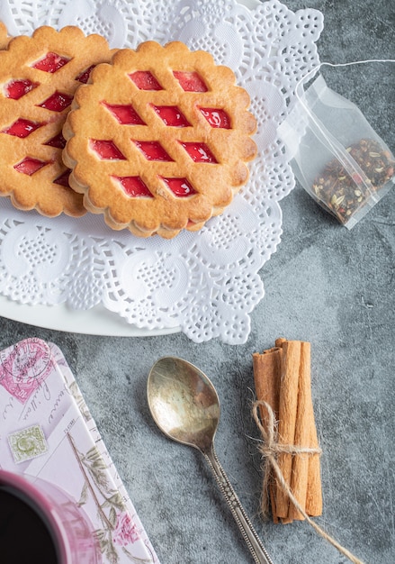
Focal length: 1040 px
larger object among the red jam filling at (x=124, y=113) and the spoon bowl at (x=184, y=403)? the spoon bowl
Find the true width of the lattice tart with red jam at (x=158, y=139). around 8.1 cm
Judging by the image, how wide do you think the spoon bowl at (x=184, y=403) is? around 3.0 cm
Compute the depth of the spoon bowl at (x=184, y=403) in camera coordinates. around 47.5 cm
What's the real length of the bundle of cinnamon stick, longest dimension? around 8.0 cm
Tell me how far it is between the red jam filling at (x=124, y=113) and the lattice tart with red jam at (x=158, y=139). around 1.9 cm
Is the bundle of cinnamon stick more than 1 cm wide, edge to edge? yes
